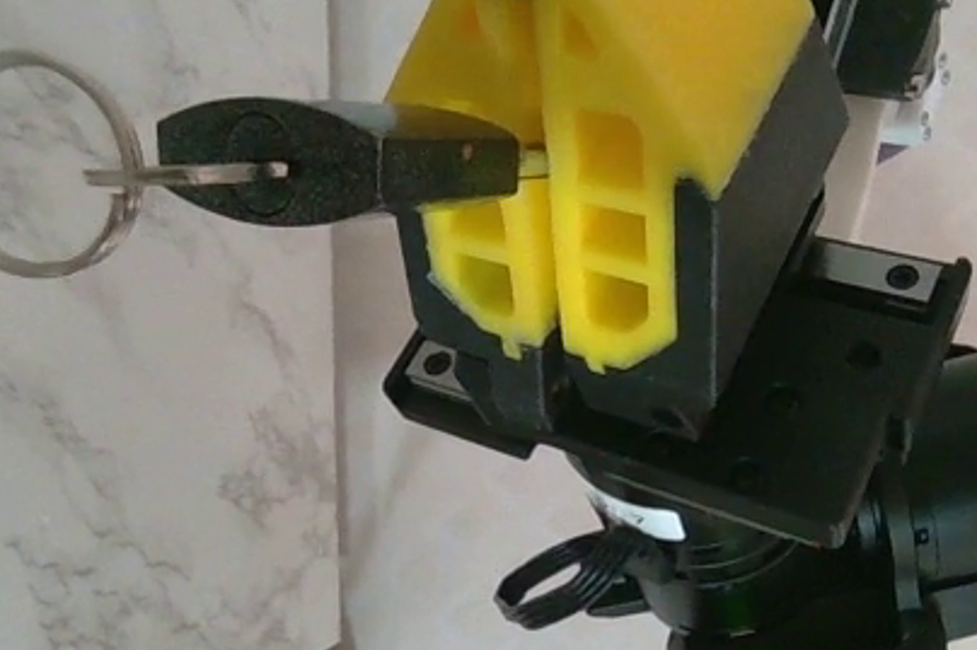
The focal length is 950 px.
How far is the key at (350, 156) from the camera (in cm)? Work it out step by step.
True span ≈ 1.2 cm
Endpoints: (350, 102), (350, 218)
Span in pixels = 218 - 102 = 116 px
Distance = focal length × true span / span in pixels = 950 × 1.2 / 116 = 9.8 cm
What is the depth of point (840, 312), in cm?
16.8
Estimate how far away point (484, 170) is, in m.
0.114
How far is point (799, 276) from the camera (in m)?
0.179
